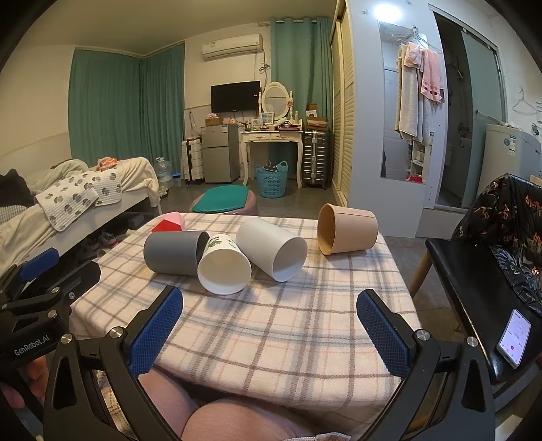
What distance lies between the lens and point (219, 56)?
2.267 metres

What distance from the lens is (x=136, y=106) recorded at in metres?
2.690

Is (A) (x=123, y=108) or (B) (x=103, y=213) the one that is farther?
(A) (x=123, y=108)

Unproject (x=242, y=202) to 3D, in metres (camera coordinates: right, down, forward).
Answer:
(-0.103, -0.094, 0.747)

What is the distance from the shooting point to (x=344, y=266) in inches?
12.98

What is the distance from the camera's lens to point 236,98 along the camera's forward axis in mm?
2522

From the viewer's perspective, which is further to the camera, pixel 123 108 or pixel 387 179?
pixel 123 108

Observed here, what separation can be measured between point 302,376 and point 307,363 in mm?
16

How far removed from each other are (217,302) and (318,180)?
94.64 inches

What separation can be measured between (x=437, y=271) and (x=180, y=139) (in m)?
3.635

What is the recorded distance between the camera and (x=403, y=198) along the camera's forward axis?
128.2cm

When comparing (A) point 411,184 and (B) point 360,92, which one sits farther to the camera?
(A) point 411,184

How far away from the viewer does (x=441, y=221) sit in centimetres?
129.2

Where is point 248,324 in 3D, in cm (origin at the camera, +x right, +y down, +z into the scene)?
(-2.8, 11.6, 23.5)

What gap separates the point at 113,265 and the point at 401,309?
0.508 meters

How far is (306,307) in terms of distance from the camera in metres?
0.256

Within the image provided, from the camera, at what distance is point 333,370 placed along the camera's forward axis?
6.73 inches

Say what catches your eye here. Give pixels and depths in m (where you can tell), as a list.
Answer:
- printed white cup (224, 267): 0.267 m
- black chair (474, 279)
- tan cup (348, 229): 0.320 m
- phone (514, 337)
- plain white cup (272, 249): 0.278 m
